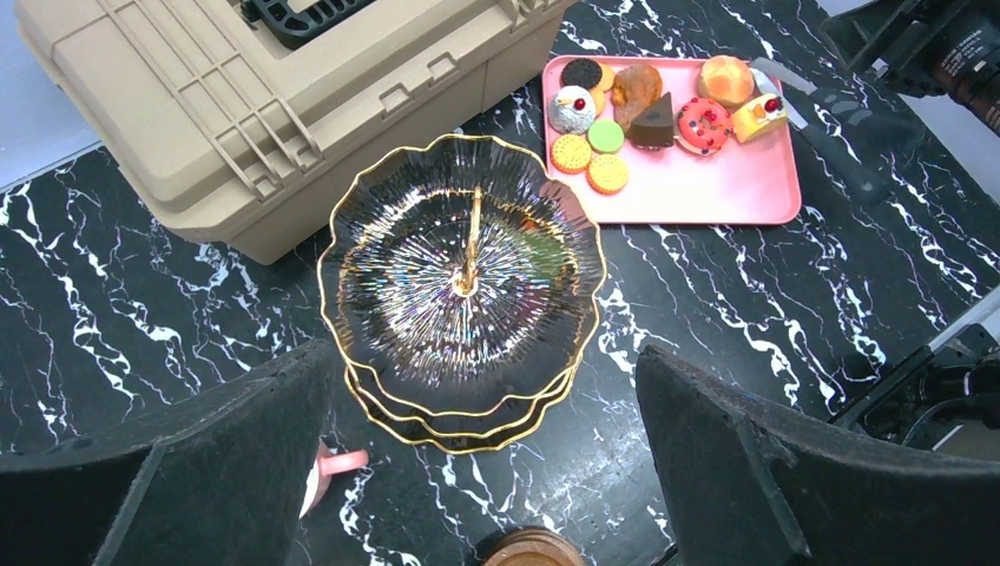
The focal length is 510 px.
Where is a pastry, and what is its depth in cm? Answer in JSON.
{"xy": [727, 85], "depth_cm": 61.0}
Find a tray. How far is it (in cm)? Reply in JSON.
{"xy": [734, 188], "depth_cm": 61.3}
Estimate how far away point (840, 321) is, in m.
0.59
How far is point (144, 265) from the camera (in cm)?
54.4
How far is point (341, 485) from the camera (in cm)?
50.9
